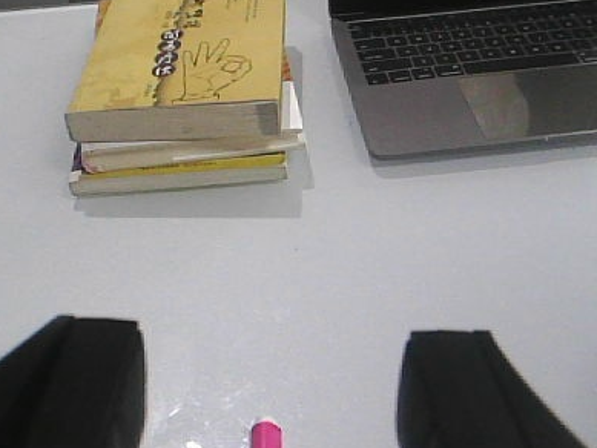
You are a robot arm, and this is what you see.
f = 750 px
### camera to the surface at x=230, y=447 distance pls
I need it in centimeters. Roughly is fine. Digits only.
38

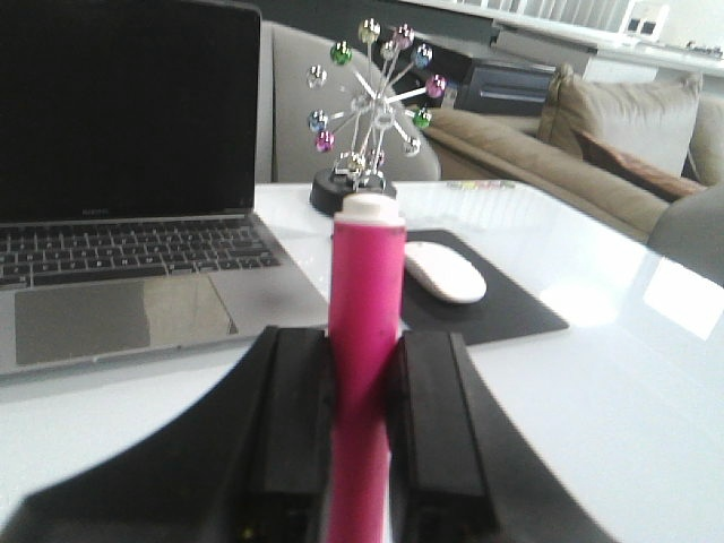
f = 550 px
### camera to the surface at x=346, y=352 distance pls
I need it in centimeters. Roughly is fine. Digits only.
11

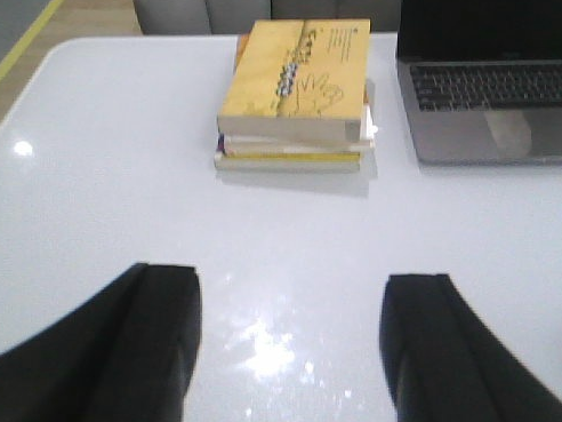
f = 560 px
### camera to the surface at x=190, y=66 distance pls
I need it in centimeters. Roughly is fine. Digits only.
74

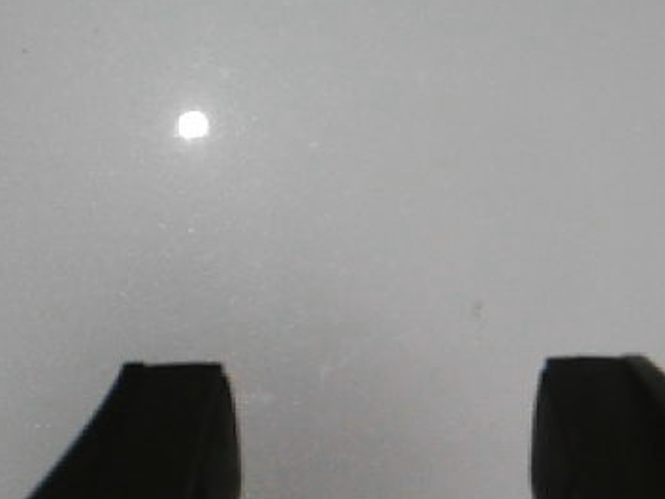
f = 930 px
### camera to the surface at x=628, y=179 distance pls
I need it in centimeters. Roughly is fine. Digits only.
37

